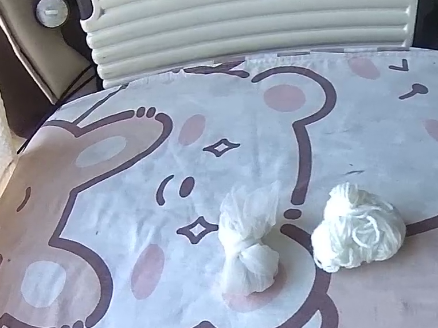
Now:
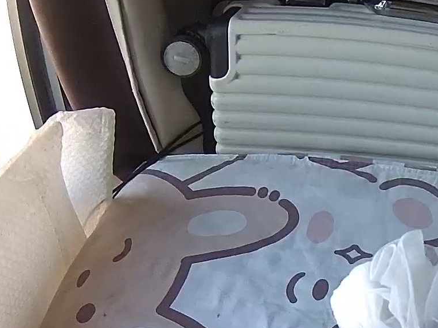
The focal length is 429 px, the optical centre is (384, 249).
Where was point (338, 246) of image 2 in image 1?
[207, 143]
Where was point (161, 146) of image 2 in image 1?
[55, 97]
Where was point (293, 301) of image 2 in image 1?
[161, 203]
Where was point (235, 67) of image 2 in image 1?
[99, 4]
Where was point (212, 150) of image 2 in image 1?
[100, 88]
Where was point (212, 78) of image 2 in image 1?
[82, 20]
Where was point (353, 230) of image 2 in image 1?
[223, 125]
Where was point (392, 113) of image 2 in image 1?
[255, 7]
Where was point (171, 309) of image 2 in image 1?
[60, 239]
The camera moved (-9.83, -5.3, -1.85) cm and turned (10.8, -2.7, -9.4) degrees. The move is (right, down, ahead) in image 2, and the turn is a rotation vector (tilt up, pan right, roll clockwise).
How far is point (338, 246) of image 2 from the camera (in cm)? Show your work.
In image 1: (207, 143)
Lens distortion: too large to triangulate
Depth by eye ≈ 43.7 cm
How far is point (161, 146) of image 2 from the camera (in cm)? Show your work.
In image 1: (55, 97)
Lens distortion: too large to triangulate
Depth by eye ≈ 51.7 cm
